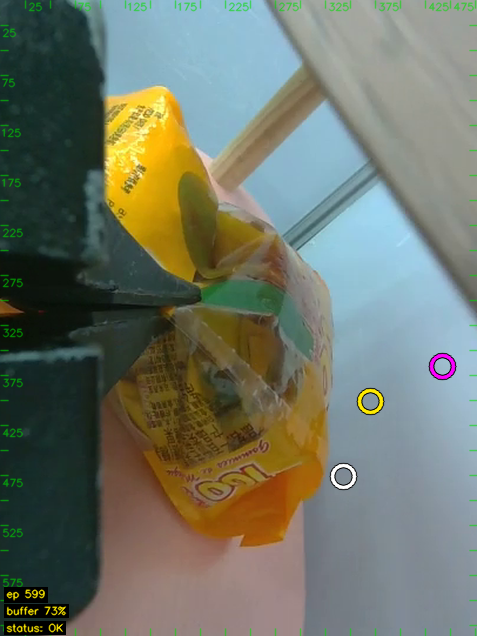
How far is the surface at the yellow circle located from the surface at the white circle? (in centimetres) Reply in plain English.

The vector from the surface at the yellow circle to the surface at the white circle has a length of 7 centimeters.

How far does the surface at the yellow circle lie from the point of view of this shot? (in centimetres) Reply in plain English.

The range from the camera to the surface at the yellow circle is 40 centimeters.

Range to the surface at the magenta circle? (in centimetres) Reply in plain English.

The z-distance from the camera to the surface at the magenta circle is 36 centimeters.

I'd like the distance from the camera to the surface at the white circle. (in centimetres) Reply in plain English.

From the lens, the surface at the white circle is about 37 centimeters away.

